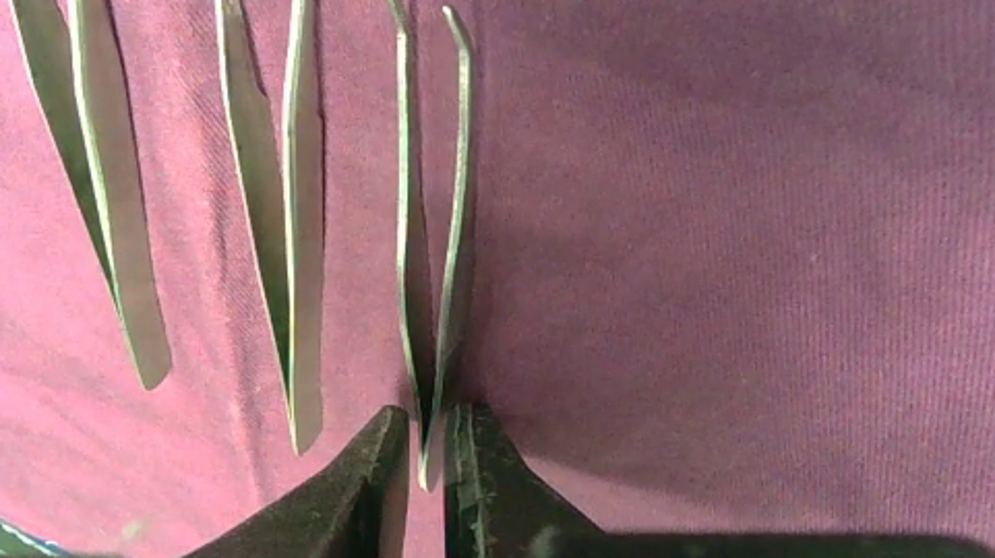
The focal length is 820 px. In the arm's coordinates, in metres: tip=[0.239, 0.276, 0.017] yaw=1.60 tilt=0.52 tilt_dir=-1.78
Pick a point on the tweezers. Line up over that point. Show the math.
Tweezers: pixel (77, 73)
Going straight down, the gripper lands at: (426, 419)
Error right in the image: about -0.059 m
Error up in the image: about 0.056 m
Image right, in the arm's axes = (cos(yaw), sin(yaw)) = (cos(1.60), sin(1.60)) = (-0.029, 1.000)
Image up, in the arm's axes = (-sin(yaw), cos(yaw)) = (-1.000, -0.029)
Move = error right * image right + error up * image up = -0.059 * (-0.029, 1.000) + 0.056 * (-1.000, -0.029) = (-0.054, -0.061) m
Target = tip + move = (0.239, 0.276) + (-0.054, -0.061) = (0.185, 0.215) m
Distance to move = sqrt((-0.054)^2 + (-0.061)^2) = 0.081 m
Already lined up (within 0.02 m)? 0.081 >= 0.02, so no
